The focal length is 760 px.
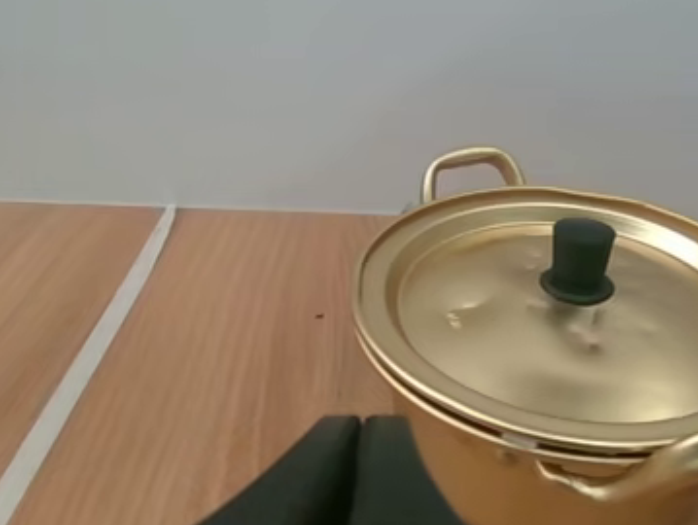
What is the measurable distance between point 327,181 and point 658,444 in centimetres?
32.1

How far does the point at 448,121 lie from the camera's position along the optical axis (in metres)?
0.462

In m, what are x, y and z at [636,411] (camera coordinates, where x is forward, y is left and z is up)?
(0.227, -0.090, -0.047)

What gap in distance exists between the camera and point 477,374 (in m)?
0.247

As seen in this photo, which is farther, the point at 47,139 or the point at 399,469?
the point at 47,139

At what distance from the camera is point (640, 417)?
0.737ft

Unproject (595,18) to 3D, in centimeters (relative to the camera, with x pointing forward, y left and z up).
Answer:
(41.9, -14.1, 14.0)

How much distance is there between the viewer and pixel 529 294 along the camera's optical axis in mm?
275

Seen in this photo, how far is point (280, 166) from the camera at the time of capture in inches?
19.21

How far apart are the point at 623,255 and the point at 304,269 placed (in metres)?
0.194

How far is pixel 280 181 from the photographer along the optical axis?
1.621 feet

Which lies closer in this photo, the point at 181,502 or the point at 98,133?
the point at 181,502

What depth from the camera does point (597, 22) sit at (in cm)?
42.0

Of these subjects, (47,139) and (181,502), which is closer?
(181,502)

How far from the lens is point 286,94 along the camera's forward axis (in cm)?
46.3

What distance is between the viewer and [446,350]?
0.259m

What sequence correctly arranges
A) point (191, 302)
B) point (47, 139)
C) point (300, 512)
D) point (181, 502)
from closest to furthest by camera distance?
point (300, 512) < point (181, 502) < point (191, 302) < point (47, 139)

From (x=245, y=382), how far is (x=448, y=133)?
0.205 meters

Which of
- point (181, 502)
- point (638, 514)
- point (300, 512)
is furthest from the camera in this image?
point (181, 502)

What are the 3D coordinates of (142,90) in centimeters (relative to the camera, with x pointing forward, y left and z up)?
(47.0, 12.2, 10.3)

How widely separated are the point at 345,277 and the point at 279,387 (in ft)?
0.324

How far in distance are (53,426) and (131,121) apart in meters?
0.214

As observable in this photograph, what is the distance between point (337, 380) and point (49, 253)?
0.673ft
